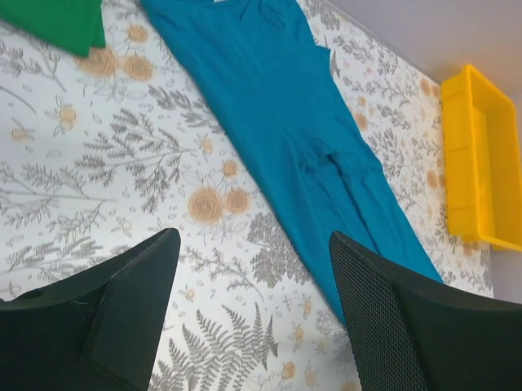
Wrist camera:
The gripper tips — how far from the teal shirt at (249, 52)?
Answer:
12.7 inches
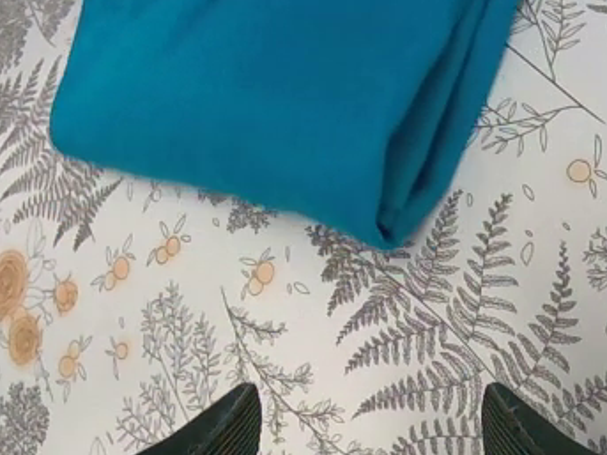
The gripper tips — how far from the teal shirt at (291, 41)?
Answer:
7.2 inches
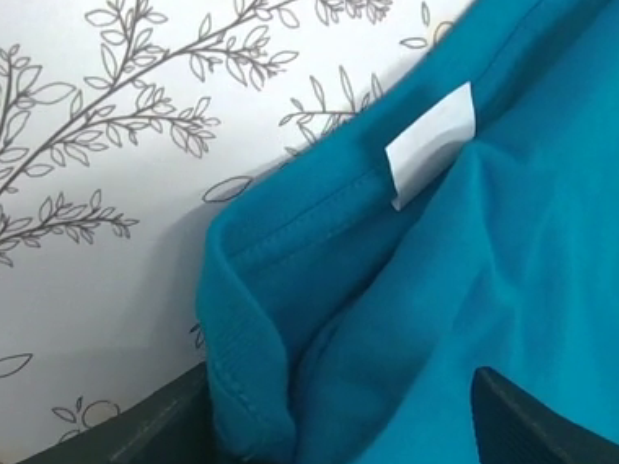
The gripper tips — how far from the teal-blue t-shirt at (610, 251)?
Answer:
3.9 inches
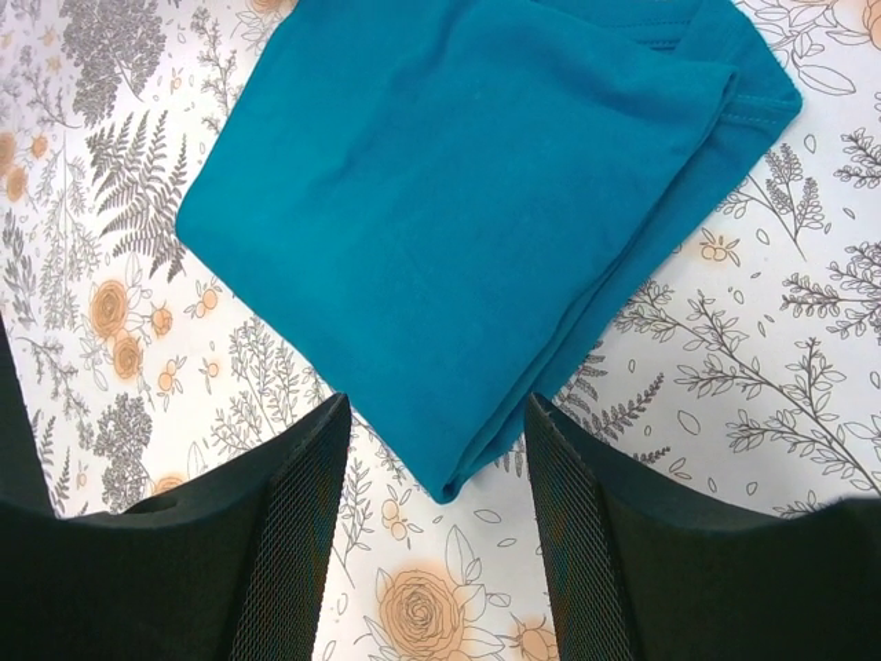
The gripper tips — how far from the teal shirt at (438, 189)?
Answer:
5.2 inches
